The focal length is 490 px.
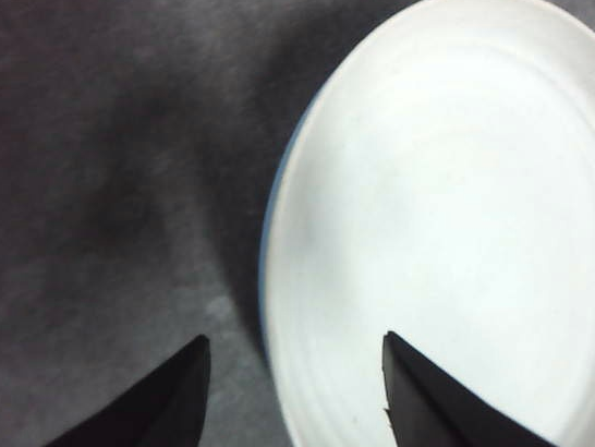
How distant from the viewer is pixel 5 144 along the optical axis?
145mm

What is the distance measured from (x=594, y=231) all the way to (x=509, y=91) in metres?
0.077

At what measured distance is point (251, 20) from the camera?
173 mm

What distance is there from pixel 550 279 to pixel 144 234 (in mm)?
170

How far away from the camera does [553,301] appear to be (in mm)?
215

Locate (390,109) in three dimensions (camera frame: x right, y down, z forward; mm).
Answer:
(35, -42, 185)

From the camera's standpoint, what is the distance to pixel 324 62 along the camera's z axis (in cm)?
18.3

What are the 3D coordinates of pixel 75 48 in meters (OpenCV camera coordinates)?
(-0.068, -0.053, 0.153)

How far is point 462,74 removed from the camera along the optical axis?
196 millimetres

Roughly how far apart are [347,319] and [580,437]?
131mm

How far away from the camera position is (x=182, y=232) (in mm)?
163

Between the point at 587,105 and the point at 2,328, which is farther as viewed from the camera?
the point at 587,105

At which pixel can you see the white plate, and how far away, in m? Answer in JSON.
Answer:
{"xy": [453, 241], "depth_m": 0.196}

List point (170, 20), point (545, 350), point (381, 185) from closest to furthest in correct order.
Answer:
point (170, 20), point (381, 185), point (545, 350)

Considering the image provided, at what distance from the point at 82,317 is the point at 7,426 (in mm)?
36

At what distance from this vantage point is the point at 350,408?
17.4 cm

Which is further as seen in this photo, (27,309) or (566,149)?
(566,149)

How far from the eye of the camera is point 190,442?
0.345 feet
